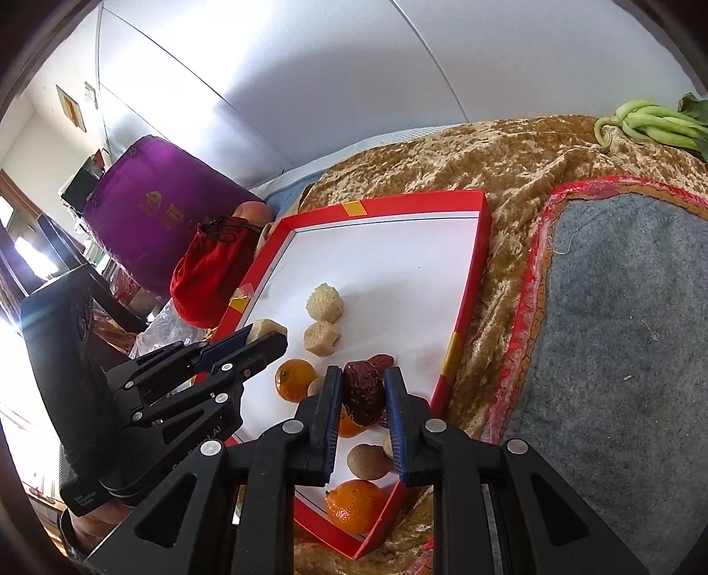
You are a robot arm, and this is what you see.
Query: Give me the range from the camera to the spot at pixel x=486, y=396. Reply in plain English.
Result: From the lens, the spot at pixel x=486, y=396 is about 136 millimeters away.
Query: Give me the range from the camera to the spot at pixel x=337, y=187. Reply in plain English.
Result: From the lens, the spot at pixel x=337, y=187 is about 341 millimeters away.
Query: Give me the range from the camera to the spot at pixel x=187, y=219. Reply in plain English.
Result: From the lens, the spot at pixel x=187, y=219 is about 399 millimeters away.
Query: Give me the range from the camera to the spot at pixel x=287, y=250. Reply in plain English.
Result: From the lens, the spot at pixel x=287, y=250 is about 344 millimeters away.
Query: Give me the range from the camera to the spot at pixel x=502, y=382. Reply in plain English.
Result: From the lens, the spot at pixel x=502, y=382 is about 131 millimeters away.
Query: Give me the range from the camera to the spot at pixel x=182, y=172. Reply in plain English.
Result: From the lens, the spot at pixel x=182, y=172 is about 381 millimeters away.
